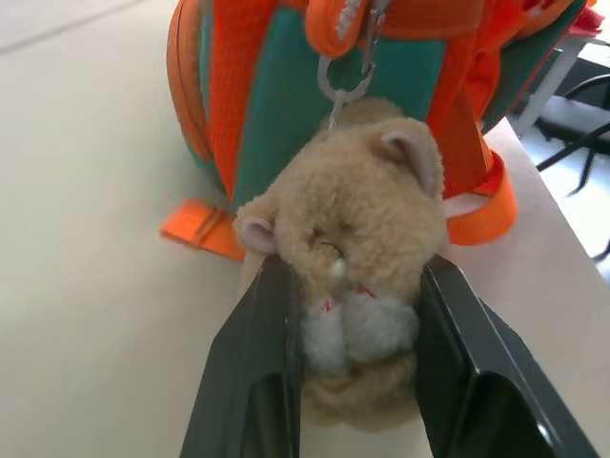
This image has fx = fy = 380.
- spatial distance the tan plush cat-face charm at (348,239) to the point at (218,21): 7 centimeters
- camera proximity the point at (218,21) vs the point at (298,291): the point at (298,291)
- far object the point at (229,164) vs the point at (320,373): the point at (229,164)
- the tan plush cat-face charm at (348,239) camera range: 8 centimeters
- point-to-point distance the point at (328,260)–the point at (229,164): 6 centimeters
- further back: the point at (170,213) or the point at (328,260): the point at (170,213)
